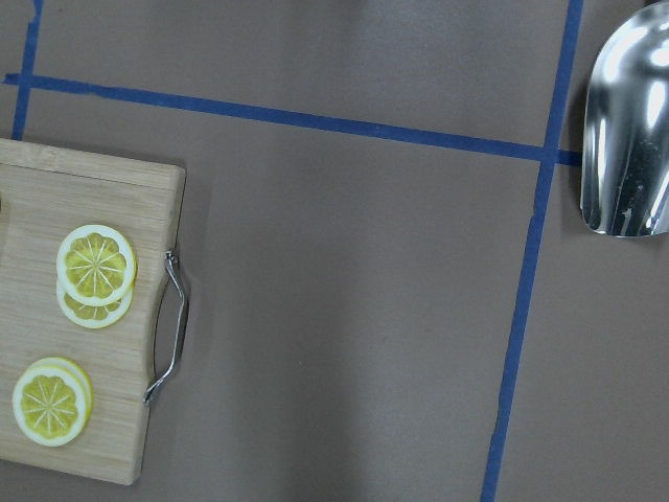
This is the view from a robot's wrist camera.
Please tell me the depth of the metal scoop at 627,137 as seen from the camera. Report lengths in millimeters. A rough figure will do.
318 mm.
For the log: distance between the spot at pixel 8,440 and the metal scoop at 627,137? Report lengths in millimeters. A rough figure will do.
496 mm.
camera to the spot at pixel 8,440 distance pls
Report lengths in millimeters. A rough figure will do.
366 mm.
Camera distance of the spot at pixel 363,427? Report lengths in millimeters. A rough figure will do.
361 mm.
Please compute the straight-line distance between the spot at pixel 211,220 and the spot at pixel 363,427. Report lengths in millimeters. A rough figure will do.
193 mm.
